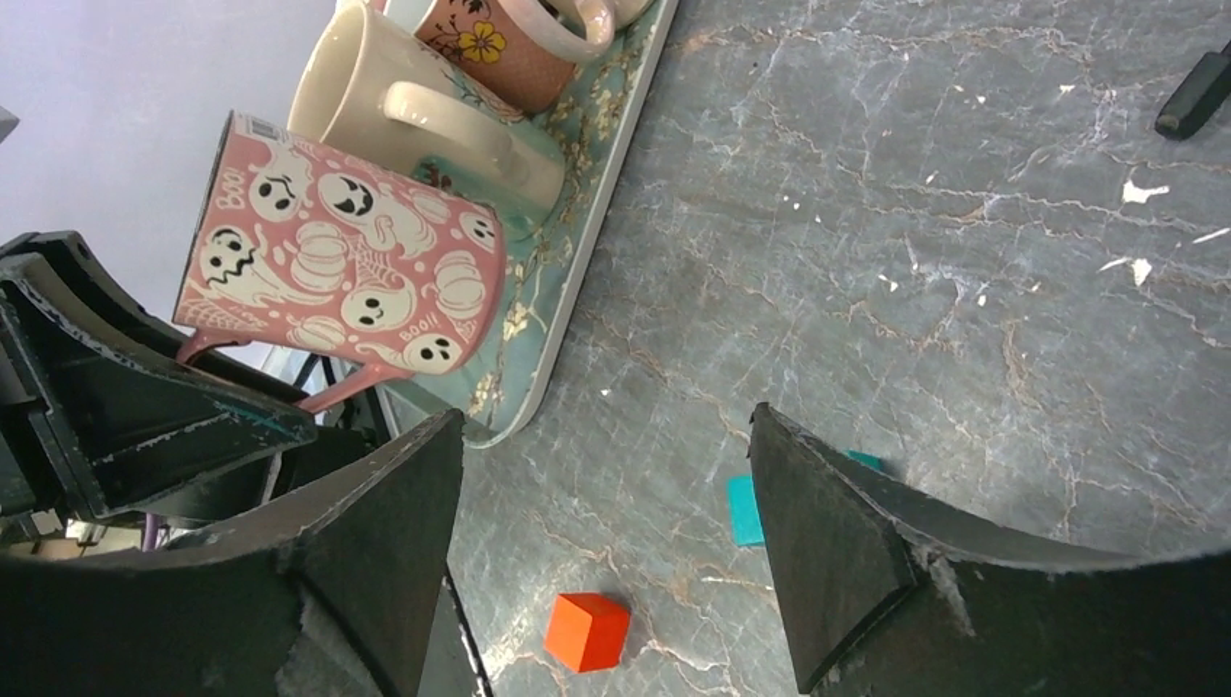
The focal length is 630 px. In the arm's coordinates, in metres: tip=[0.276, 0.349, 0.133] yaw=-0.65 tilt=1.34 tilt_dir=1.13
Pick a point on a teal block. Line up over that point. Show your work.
Teal block: at (745, 530)
Spot straight below the gripper: (829, 484)
Offset right in the image ≈ -0.024 m
Offset up in the image ≈ -0.017 m
Image right, in the arm's axes = (cos(yaw), sin(yaw)) = (cos(-0.65), sin(-0.65)) = (0.796, -0.605)
Image up, in the arm's axes = (-sin(yaw), cos(yaw)) = (0.605, 0.796)
Move = offset right · image right + offset up · image up = -0.024 · (0.796, -0.605) + (-0.017) · (0.605, 0.796) = (-0.029, 0.001) m
Goal = tip + move = (0.276, 0.349) + (-0.029, 0.001) = (0.247, 0.350) m
Distance to move = √((-0.029)² + 0.001²) = 0.029 m
Lined up already (within 0.02 m)? 0.029 ≥ 0.02, so no
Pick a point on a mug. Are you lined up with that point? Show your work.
Mug: at (347, 260)
Spot straight below the gripper: (829, 484)
Offset right in the image ≈ -0.116 m
Offset up in the image ≈ 0.079 m
Image right, in the arm's axes = (cos(yaw), sin(yaw)) = (cos(-0.65), sin(-0.65)) = (0.796, -0.605)
Image up, in the arm's axes = (-sin(yaw), cos(yaw)) = (0.605, 0.796)
Move = offset right · image right + offset up · image up = -0.116 · (0.796, -0.605) + 0.079 · (0.605, 0.796) = (-0.045, 0.133) m
Goal = tip + move = (0.276, 0.349) + (-0.045, 0.133) = (0.231, 0.482) m
Distance to move = √((-0.045)² + 0.133²) = 0.140 m
Lined up (within 0.02 m)? 0.140 ≥ 0.02, so no
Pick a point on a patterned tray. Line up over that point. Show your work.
Patterned tray: at (498, 388)
Spot straight below the gripper: (829, 484)
Offset right in the image ≈ -0.204 m
Offset up in the image ≈ 0.082 m
Image right, in the arm's axes = (cos(yaw), sin(yaw)) = (cos(-0.65), sin(-0.65)) = (0.796, -0.605)
Image up, in the arm's axes = (-sin(yaw), cos(yaw)) = (0.605, 0.796)
Move = offset right · image right + offset up · image up = -0.204 · (0.796, -0.605) + 0.082 · (0.605, 0.796) = (-0.113, 0.189) m
Goal = tip + move = (0.276, 0.349) + (-0.113, 0.189) = (0.163, 0.538) m
Distance to move = √((-0.113)² + 0.189²) = 0.220 m
Lined up already (within 0.02 m)? 0.220 ≥ 0.02, so no
